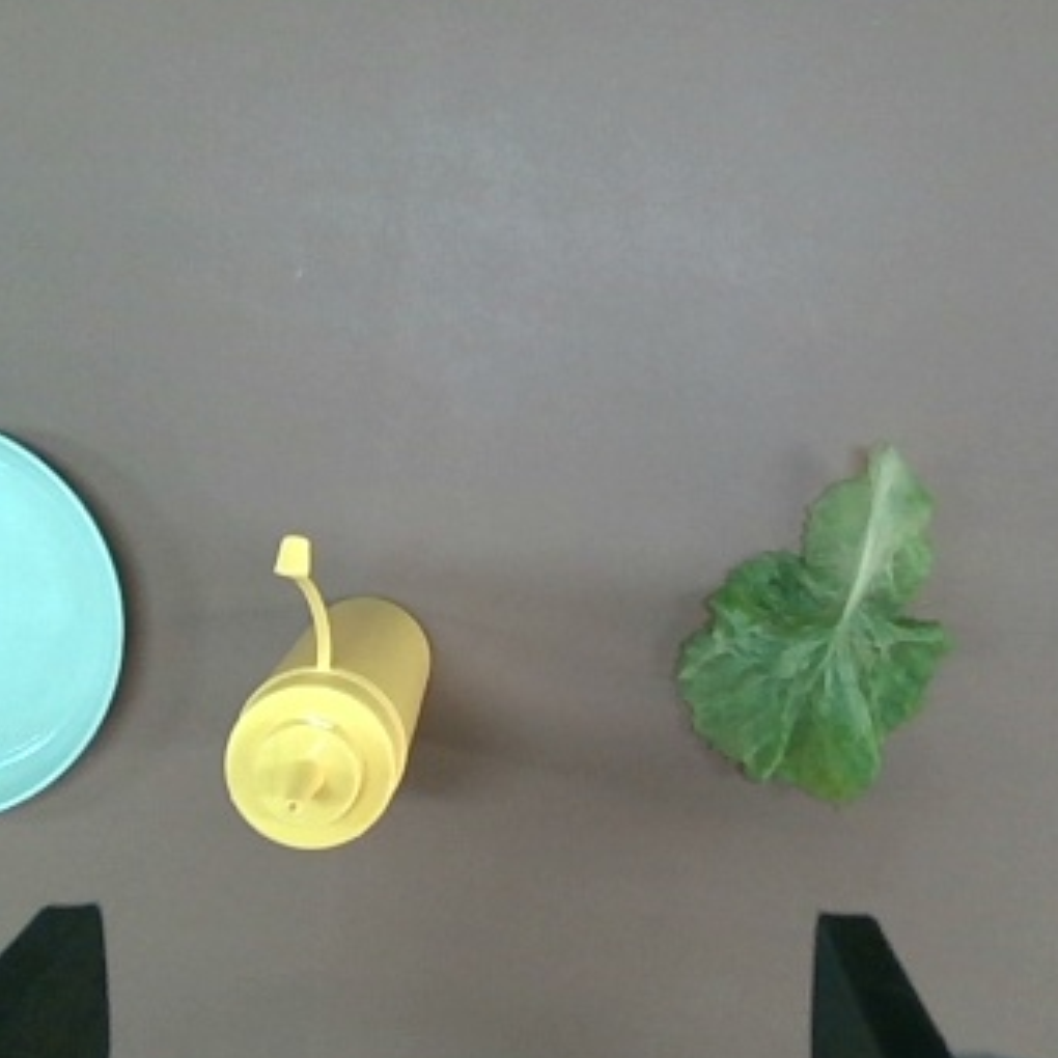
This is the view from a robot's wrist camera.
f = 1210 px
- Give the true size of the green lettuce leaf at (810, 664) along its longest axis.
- About 16.0 cm
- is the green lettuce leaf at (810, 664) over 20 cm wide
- Nope
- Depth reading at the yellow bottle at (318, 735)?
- About 41.8 cm
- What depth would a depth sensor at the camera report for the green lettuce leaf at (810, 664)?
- About 57.4 cm
